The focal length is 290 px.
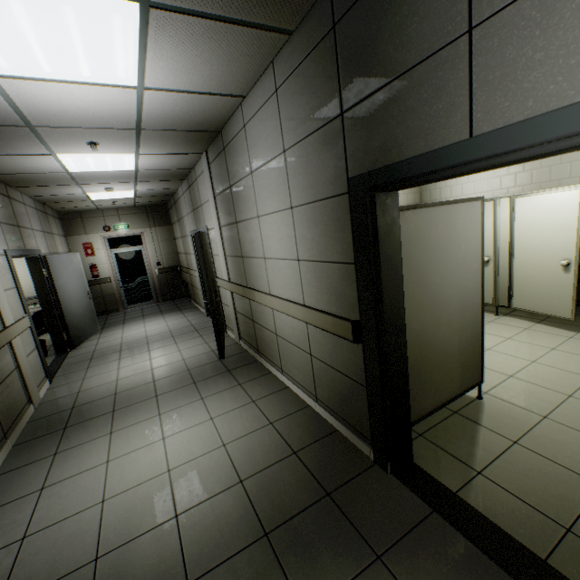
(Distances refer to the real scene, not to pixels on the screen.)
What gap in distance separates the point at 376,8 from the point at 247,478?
3.21 meters

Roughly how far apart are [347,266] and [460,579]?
188cm

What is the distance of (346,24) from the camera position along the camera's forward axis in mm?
1686

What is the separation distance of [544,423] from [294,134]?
3254 mm

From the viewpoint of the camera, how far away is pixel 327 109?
6.49 ft

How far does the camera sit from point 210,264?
17.6ft

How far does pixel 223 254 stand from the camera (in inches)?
195

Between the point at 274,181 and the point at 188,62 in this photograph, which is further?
the point at 274,181

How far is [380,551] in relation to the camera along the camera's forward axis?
1717 mm

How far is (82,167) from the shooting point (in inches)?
179

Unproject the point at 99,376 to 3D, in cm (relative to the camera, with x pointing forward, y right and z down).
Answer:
(473, -311, 141)

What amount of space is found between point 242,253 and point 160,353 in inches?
106

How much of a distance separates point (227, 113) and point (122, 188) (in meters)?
4.43

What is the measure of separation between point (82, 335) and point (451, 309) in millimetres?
7439

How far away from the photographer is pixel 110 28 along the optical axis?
1817 millimetres

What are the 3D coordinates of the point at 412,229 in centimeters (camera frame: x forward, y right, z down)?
(217, 92, -45)

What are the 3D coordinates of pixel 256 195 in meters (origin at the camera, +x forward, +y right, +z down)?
(3.29, -0.38, -1.08)

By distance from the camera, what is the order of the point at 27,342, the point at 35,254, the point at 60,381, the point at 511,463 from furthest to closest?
the point at 35,254, the point at 60,381, the point at 27,342, the point at 511,463

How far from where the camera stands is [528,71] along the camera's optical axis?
3.39 feet

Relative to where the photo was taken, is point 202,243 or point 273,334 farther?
point 202,243

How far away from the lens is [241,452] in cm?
265

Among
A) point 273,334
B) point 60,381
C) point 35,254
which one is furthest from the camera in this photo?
point 35,254

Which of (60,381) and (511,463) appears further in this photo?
(60,381)
